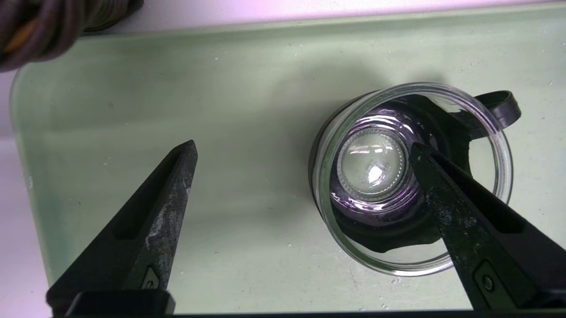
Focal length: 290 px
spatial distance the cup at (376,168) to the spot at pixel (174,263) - 4.9 in
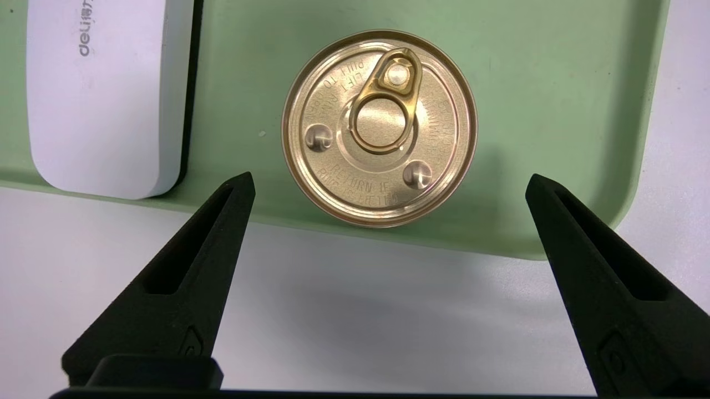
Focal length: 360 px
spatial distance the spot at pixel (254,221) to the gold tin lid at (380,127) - 3.1 in
